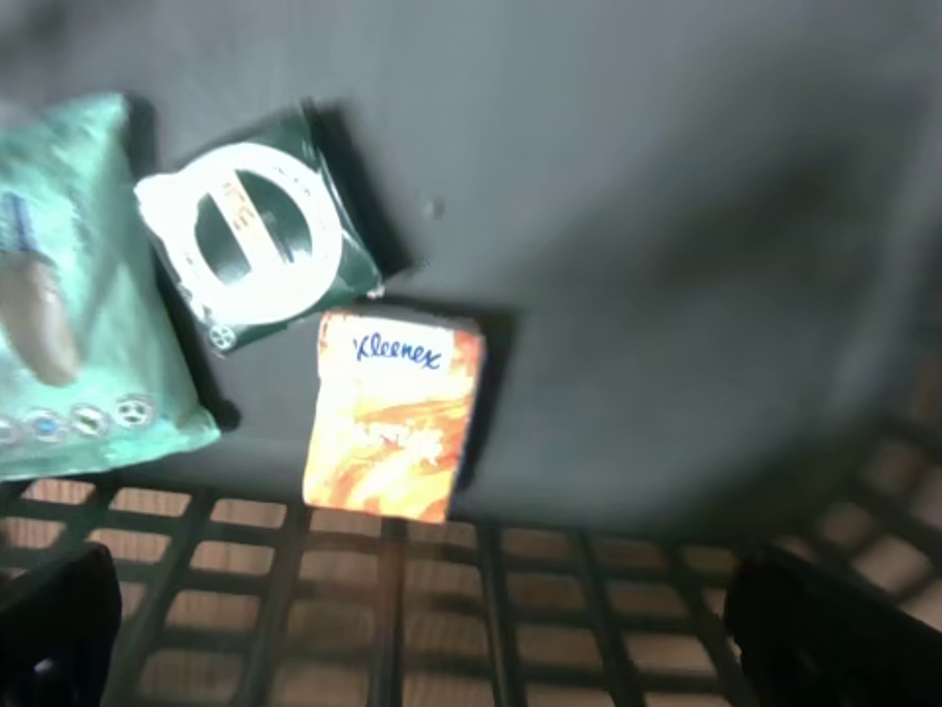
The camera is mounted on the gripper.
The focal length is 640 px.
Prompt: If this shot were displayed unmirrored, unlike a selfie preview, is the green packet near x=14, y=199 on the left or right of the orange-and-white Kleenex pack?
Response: left

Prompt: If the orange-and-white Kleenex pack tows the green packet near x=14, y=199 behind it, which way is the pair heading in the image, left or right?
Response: right

